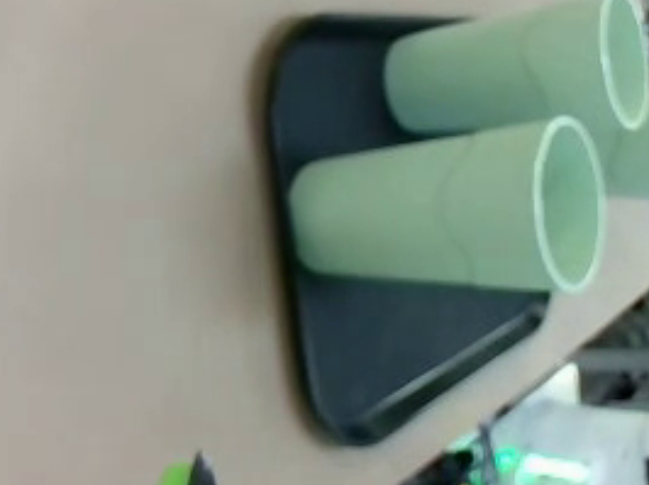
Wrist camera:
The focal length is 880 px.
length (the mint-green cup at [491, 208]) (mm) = 182
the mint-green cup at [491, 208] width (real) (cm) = 7.2
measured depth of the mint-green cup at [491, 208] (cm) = 41.3
